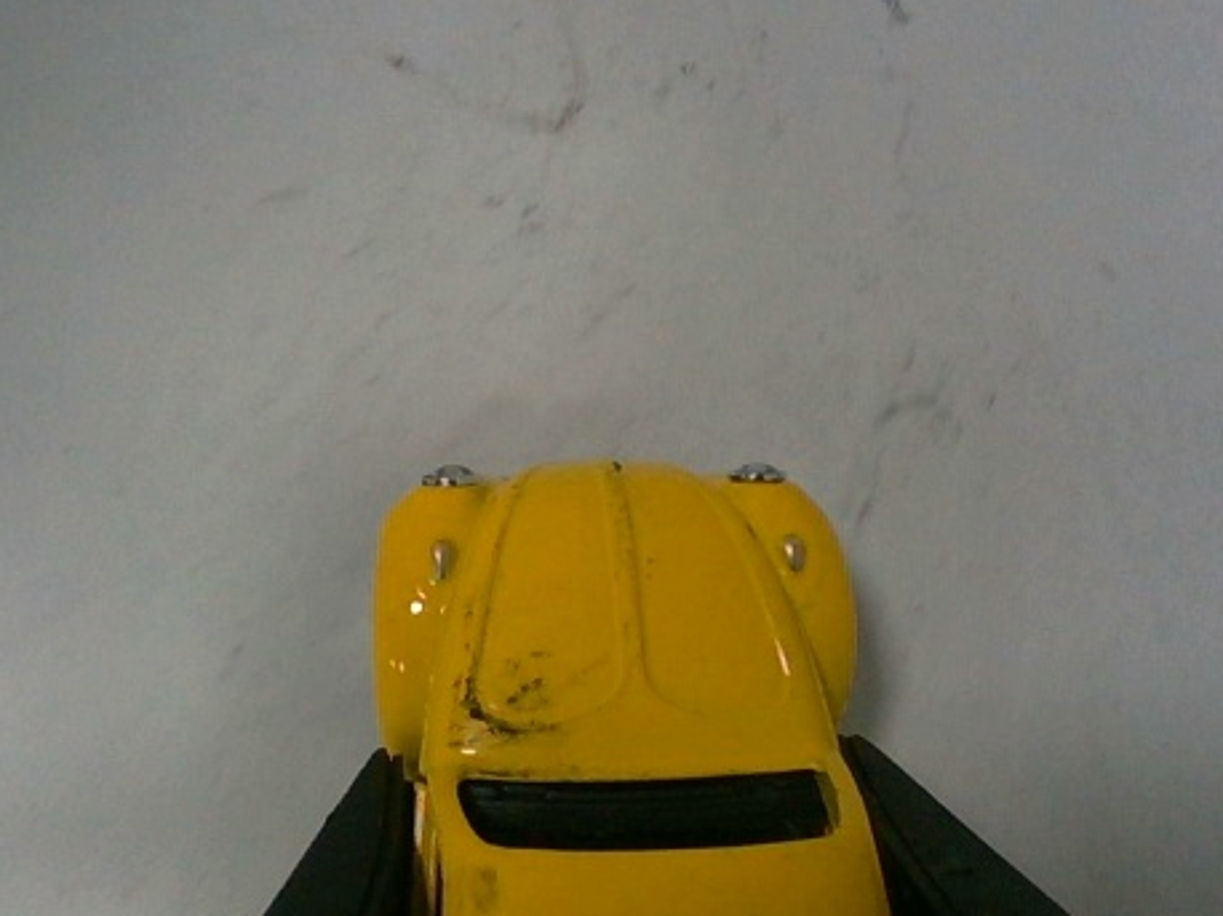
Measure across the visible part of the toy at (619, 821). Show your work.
Physical size ≈ 3.5 cm
Edge pixels: (418, 832), (863, 809)
Size in the image = sqrt((863 - 418)^2 + (832 - 809)^2) = 446 px
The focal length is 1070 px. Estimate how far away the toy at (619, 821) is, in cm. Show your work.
Depth = focal length * physical size / size in the image = 1070 * 3.5 / 446 = 8.4 cm
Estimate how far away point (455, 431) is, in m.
0.127
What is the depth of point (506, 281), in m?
0.135
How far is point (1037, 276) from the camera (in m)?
0.143
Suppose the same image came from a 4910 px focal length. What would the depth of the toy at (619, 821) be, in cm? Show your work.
Depth = focal length * physical size / size in the image = 4910 * 3.5 / 446 = 38.5 cm
